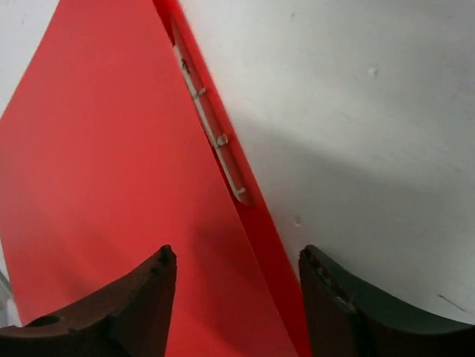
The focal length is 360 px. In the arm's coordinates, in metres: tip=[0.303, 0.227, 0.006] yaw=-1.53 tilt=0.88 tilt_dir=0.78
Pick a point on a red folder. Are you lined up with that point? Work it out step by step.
Red folder: at (119, 185)
Going straight down, the gripper lands at: (249, 247)
Offset right in the picture ≈ -0.096 m
Offset up in the picture ≈ 0.015 m
Picture right, in the arm's axes = (cos(yaw), sin(yaw)) = (cos(-1.53), sin(-1.53)) = (0.041, -0.999)
Picture up, in the arm's axes = (-sin(yaw), cos(yaw)) = (0.999, 0.041)
Move = offset right × picture right + offset up × picture up = -0.096 × (0.041, -0.999) + 0.015 × (0.999, 0.041) = (0.011, 0.097) m
New position = tip + move = (0.303, 0.227) + (0.011, 0.097) = (0.314, 0.324) m
Distance to move = √(0.011² + 0.097²) = 0.098 m
Lined up (within 0.02 m)? 0.098 ≥ 0.02, so no
